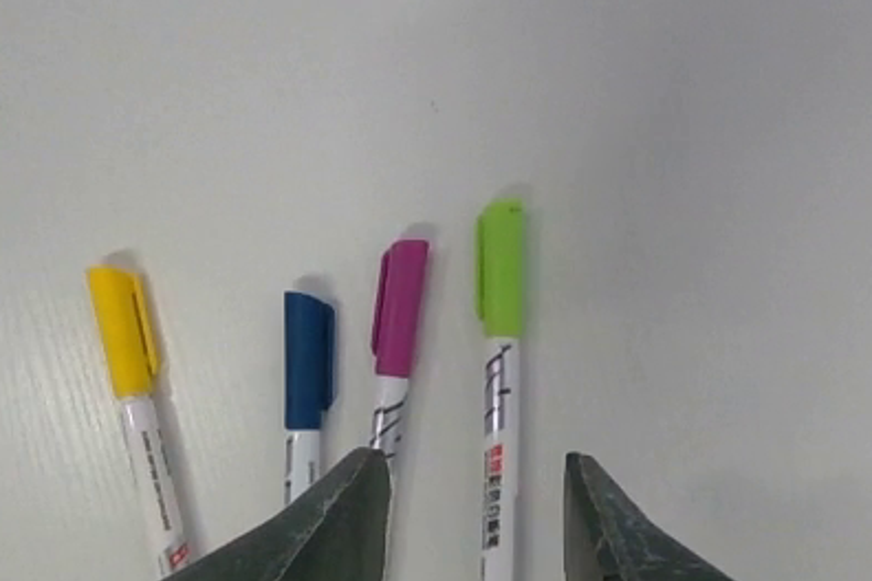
- Where would you grab the yellow cap at [122, 329], its left or right side, to pull it out toward the nearest side edge of the image?
- left
- If only the right half of the picture were blacked out, would the yellow cap at [122, 329] be mostly blacked out too?
- no
- Relative to the blue cap at [309, 357], is a leftward gripper move in the camera view a move toward or away from it?
- toward
